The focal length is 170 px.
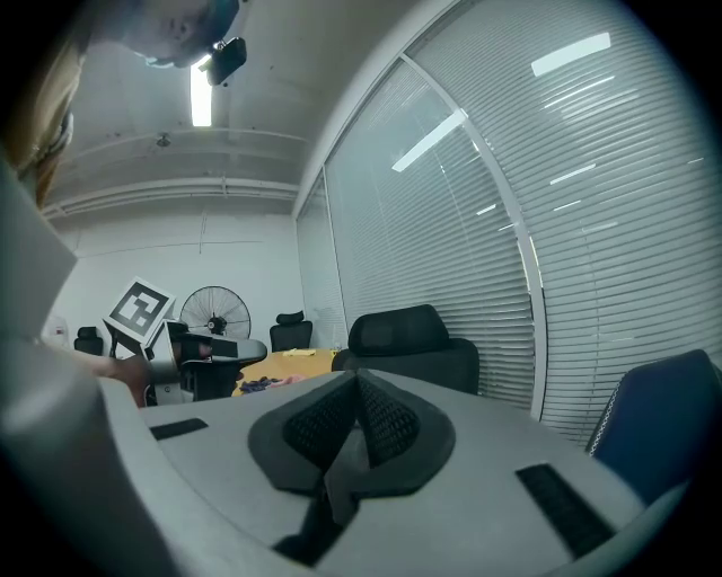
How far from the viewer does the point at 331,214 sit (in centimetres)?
128.5

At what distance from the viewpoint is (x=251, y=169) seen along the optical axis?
1.897 meters

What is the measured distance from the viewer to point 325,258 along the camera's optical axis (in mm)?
1424

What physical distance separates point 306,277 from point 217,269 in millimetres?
1189

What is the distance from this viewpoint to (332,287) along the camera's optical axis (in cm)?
134.3

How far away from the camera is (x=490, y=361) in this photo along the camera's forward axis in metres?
0.451

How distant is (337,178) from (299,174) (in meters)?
1.223

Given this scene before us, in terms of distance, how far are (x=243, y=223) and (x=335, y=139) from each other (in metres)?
1.737

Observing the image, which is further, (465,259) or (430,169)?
(430,169)

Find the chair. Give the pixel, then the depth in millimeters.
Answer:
(412, 337), 550 millimeters

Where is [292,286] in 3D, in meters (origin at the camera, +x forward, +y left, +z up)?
(2.128, 0.880, -0.043)

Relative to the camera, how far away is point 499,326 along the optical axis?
0.431 meters

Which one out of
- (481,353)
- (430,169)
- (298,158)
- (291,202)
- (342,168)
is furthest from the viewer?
(291,202)

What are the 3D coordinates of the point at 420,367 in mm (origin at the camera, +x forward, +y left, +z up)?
(512, -197, -279)

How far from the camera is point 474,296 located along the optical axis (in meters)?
0.498

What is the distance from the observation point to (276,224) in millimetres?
2241

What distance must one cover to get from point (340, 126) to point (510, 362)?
1728mm

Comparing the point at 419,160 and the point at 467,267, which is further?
the point at 419,160
